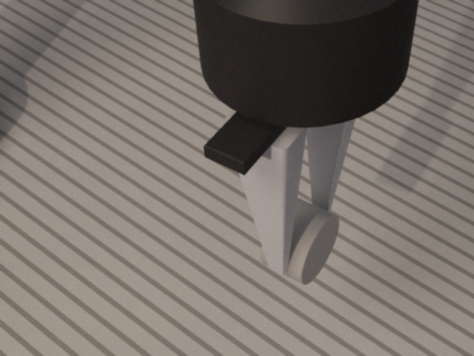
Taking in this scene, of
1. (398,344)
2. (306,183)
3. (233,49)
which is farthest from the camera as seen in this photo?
(306,183)

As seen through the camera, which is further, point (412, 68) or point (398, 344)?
point (412, 68)

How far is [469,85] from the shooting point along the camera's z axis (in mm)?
541

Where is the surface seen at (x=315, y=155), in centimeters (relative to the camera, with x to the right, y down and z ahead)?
(3.3, -1.0, 30.2)

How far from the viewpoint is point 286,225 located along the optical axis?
0.27m

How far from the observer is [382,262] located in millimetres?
434

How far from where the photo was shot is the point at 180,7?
0.60 m

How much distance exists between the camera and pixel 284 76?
0.21m

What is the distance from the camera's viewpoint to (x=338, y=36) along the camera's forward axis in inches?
7.69

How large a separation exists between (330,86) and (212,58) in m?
0.04

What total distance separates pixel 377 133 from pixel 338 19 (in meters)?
0.32

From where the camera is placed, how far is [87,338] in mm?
397

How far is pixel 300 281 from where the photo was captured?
31.1cm

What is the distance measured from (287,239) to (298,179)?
0.122 feet

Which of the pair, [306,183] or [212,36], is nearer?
[212,36]

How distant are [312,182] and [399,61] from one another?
0.11 meters

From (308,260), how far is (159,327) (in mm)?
132

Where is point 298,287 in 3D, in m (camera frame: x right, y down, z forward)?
(0.037, 0.065, 0.422)

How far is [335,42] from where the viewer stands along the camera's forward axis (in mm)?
197

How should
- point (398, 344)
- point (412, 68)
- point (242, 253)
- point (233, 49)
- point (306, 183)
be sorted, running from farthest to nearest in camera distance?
point (412, 68) > point (306, 183) > point (242, 253) > point (398, 344) > point (233, 49)

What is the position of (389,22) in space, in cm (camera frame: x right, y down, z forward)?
(4.3, -4.4, 20.0)

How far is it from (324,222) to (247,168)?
9.2cm

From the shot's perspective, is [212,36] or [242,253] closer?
[212,36]
